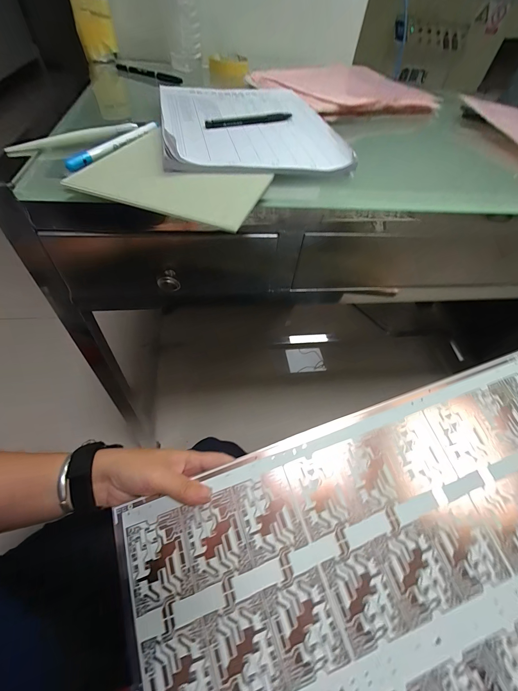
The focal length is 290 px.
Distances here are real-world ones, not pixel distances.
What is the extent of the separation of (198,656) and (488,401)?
0.363m

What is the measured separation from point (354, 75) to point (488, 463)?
88.5cm

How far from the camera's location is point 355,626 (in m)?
0.236

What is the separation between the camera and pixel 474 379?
1.058 ft

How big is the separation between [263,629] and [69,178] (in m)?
0.432

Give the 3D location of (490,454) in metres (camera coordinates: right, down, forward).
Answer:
(0.234, 0.111, 0.292)

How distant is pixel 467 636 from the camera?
0.235 meters

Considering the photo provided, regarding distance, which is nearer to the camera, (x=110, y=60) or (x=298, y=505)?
(x=298, y=505)

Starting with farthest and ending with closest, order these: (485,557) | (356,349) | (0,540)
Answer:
(356,349) > (0,540) > (485,557)

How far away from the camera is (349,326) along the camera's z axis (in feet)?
3.824

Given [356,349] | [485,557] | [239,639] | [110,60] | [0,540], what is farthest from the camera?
[356,349]

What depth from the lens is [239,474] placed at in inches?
11.09

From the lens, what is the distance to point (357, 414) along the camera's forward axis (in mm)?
303

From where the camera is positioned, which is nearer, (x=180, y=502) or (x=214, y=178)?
(x=180, y=502)

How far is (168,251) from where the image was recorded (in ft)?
1.118

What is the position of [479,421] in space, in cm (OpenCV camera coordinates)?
(23.4, 8.1, 30.7)

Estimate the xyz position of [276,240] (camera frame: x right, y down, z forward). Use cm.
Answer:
(2.1, -12.3, 34.1)

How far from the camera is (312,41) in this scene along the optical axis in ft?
2.720

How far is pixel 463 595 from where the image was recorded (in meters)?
0.246

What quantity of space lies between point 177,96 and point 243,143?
154 mm

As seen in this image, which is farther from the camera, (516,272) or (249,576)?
(516,272)

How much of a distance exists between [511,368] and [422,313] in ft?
2.747

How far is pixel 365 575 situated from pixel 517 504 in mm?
162
